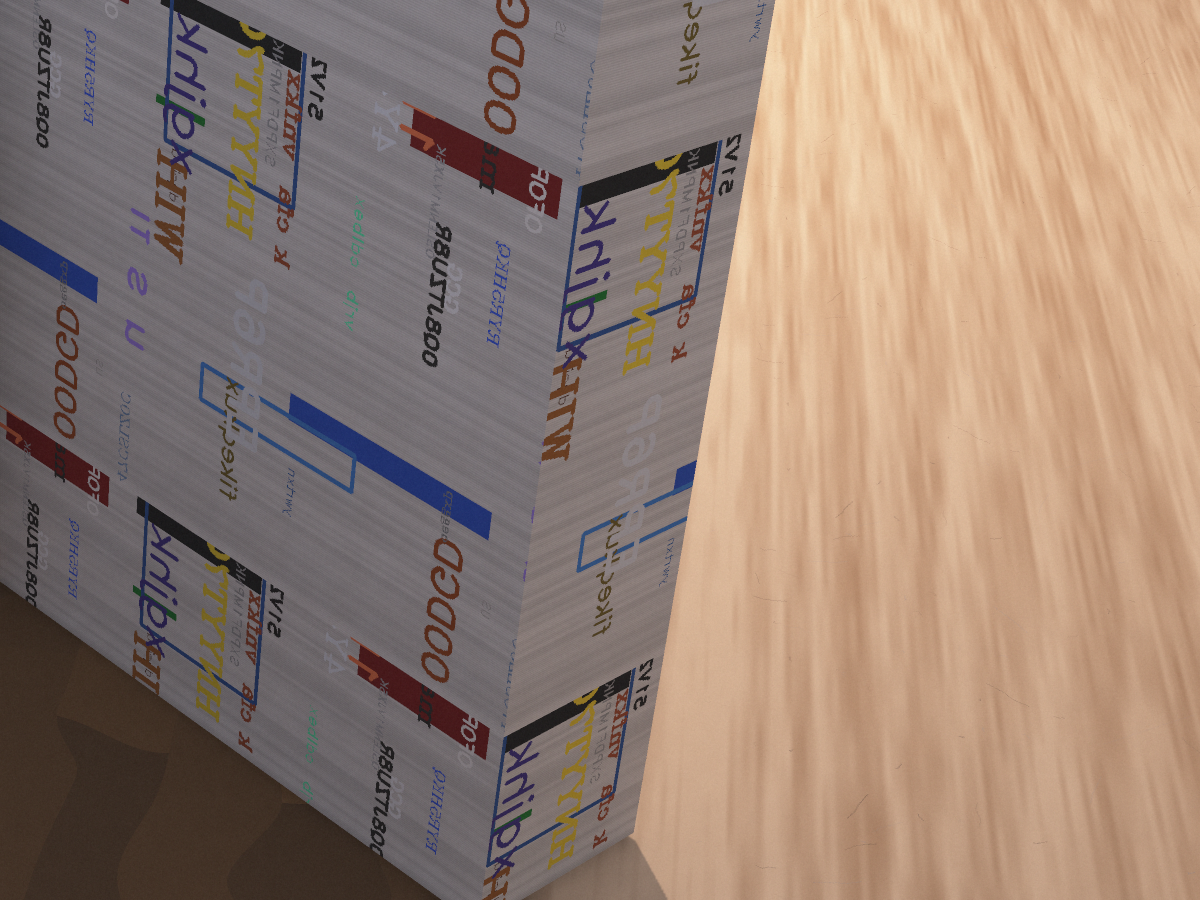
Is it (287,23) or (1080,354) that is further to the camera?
(1080,354)

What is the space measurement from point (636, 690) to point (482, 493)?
0.08 metres

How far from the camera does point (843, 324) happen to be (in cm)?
91.7

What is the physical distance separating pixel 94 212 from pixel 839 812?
0.24m

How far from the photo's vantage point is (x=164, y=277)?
2.016 ft

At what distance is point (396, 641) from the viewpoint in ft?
1.95

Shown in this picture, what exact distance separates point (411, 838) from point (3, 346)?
6.79 inches

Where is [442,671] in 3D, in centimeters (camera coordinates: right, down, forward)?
(-3.6, 5.1, 58.7)

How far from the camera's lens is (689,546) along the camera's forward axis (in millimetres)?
771

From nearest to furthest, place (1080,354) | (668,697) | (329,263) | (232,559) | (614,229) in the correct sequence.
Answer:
(614,229) → (329,263) → (232,559) → (668,697) → (1080,354)

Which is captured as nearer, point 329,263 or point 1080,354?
point 329,263

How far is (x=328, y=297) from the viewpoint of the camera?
57.6 cm

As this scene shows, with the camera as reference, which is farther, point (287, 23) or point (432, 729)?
point (432, 729)

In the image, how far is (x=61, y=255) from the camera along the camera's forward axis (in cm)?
64.0

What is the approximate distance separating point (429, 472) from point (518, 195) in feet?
0.25

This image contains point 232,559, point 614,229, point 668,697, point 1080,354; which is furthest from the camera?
point 1080,354

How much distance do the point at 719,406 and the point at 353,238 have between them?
0.996 ft

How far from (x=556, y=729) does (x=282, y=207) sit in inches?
5.32

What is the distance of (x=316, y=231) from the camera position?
22.50 inches

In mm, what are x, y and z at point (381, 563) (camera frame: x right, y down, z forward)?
(-50, 26, 591)

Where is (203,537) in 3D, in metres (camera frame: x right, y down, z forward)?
(-0.098, 0.022, 0.635)

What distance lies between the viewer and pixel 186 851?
61.8 cm

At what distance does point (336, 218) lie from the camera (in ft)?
1.86
